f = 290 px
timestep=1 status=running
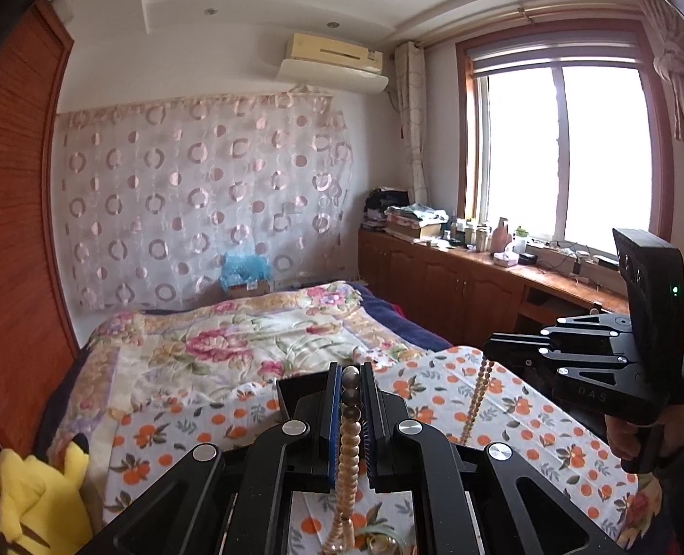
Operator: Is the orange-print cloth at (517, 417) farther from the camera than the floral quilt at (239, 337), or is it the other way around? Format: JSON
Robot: {"value": "floral quilt"}
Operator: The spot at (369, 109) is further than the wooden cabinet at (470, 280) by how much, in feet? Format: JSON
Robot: {"value_ft": 2.2}
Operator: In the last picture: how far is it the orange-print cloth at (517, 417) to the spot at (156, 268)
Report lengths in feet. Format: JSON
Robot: {"value_ft": 7.0}
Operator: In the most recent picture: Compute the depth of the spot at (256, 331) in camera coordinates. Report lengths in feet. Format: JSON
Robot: {"value_ft": 3.9}
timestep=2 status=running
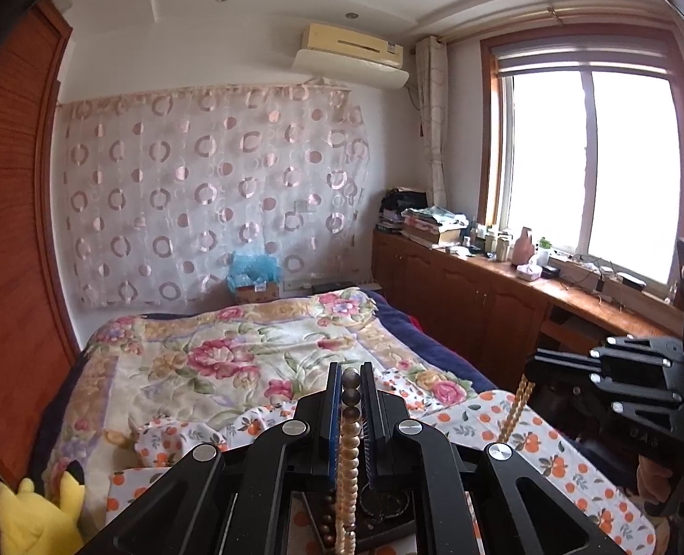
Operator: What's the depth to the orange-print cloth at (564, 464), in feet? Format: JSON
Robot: {"value_ft": 0.9}
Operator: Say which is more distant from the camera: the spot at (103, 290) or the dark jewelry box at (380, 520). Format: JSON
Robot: {"value": "spot at (103, 290)"}
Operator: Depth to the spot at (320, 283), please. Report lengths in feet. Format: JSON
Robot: {"value_ft": 7.3}
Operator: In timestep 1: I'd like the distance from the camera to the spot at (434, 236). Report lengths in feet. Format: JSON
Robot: {"value_ft": 6.4}
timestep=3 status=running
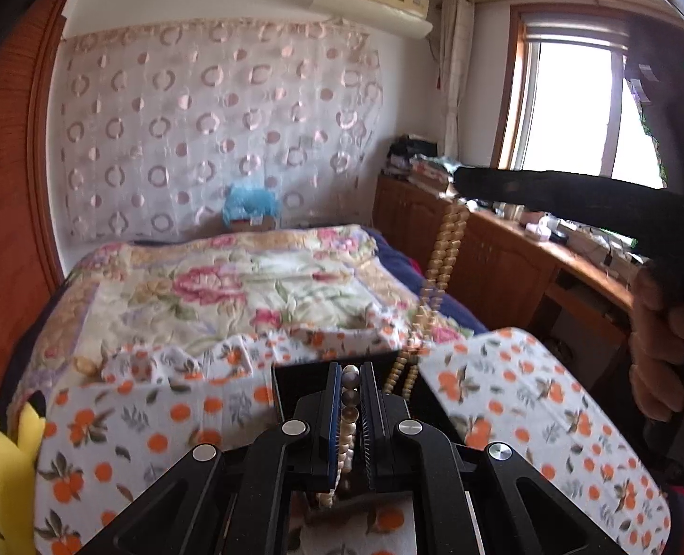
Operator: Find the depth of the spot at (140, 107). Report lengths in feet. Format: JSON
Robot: {"value_ft": 4.0}
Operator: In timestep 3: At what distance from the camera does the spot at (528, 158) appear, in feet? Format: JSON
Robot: {"value_ft": 5.1}
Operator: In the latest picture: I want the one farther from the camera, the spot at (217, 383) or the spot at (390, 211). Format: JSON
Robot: {"value": "spot at (390, 211)"}
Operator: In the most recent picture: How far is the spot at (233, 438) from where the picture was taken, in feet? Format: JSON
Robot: {"value_ft": 0.7}
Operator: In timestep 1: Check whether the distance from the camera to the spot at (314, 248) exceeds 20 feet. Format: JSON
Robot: {"value": false}
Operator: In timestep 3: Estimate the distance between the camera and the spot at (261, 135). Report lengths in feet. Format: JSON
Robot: {"value_ft": 5.6}
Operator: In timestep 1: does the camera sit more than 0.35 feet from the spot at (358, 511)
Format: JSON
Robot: {"value": true}
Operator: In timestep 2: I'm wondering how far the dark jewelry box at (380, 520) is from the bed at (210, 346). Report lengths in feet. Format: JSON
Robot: {"value_ft": 3.3}
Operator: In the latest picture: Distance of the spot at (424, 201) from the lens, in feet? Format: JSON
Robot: {"value_ft": 5.8}
